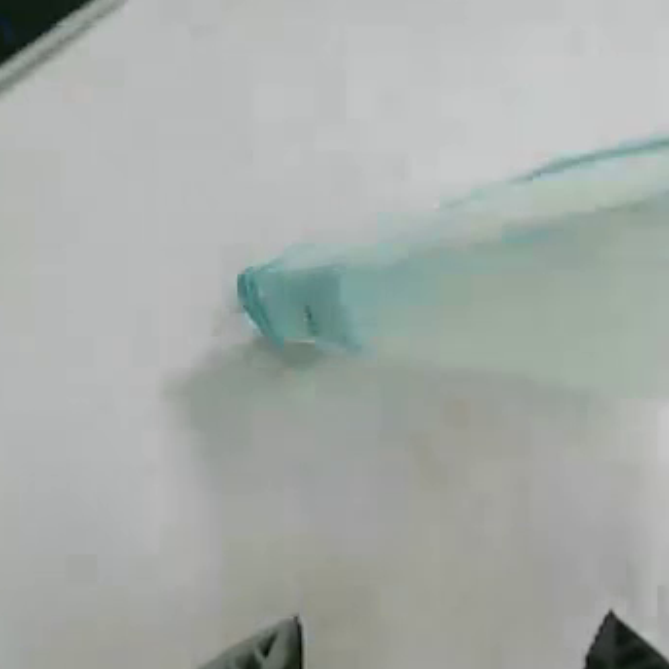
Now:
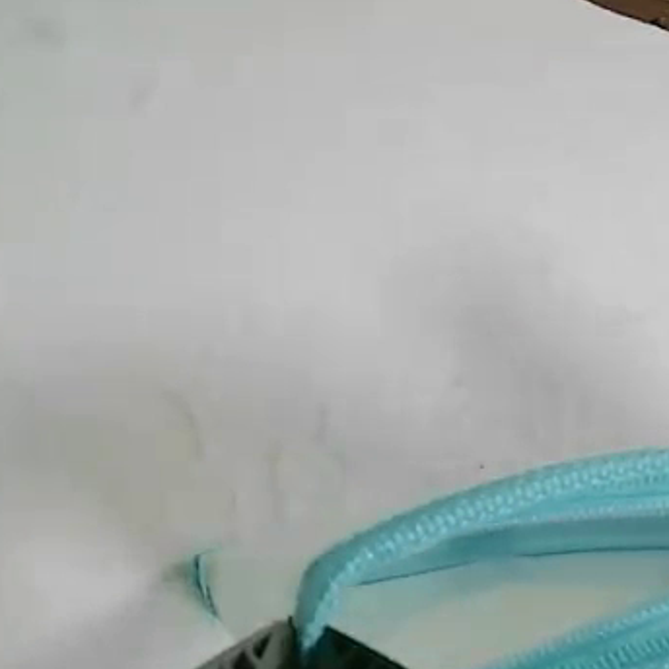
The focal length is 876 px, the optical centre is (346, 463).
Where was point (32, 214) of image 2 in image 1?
[228, 262]
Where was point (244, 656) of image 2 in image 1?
on the gripper
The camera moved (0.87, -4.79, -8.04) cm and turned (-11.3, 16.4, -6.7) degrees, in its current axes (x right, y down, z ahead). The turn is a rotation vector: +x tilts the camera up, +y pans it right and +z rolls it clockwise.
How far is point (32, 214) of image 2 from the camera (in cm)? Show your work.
In image 1: (228, 262)
Lens distortion: small
With the camera's turn undone = (228, 262) rotated by (11.3, -16.4, 6.7) degrees = (-25, 11)
Disparity in y = 11 − 214 = -203 px
Pixels from centre = 11 − 463 = -452 px
Depth = (focal length × move down − pixels from centre × move ahead) / disparity = (876 × (-4.79) − (-452) × (-8.04)) / (-203) = (-4196.04 − 3634.08) / (-203) = -7830.12 / (-203) = 38.6 cm
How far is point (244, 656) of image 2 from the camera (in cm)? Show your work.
In image 1: it moves with the camera, so can't triangulate
Depth by eye ≈ 12.5 cm
